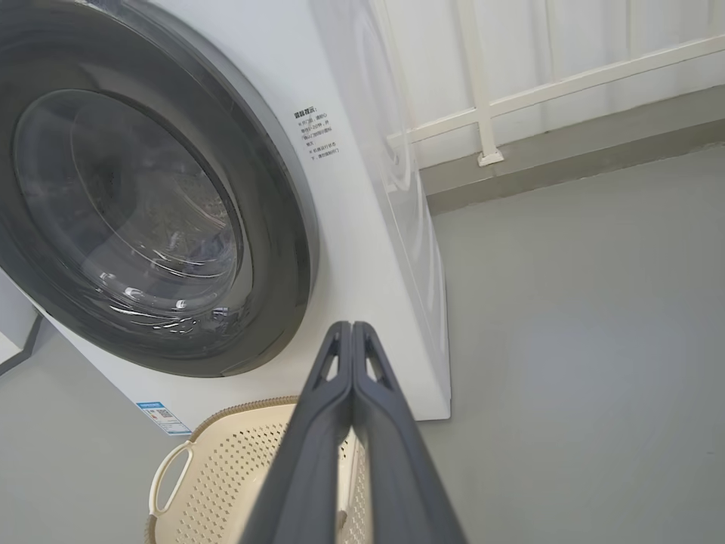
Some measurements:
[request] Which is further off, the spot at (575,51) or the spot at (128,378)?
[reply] spot at (575,51)
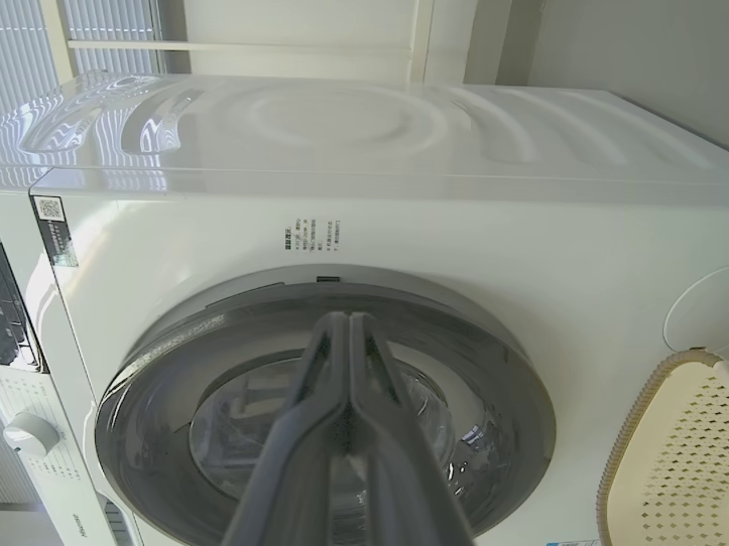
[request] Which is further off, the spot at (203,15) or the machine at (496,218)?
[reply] spot at (203,15)
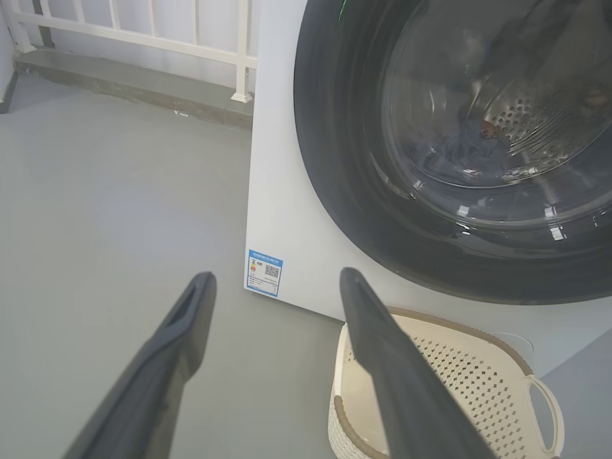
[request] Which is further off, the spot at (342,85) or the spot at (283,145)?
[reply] spot at (283,145)
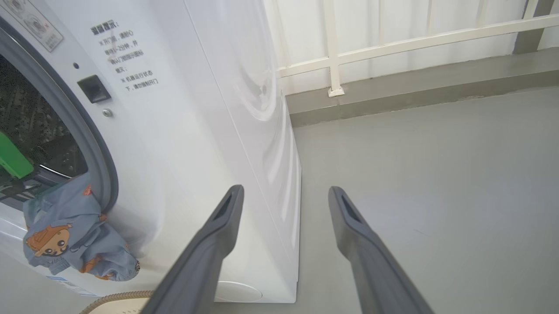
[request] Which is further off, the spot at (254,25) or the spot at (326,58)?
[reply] spot at (326,58)
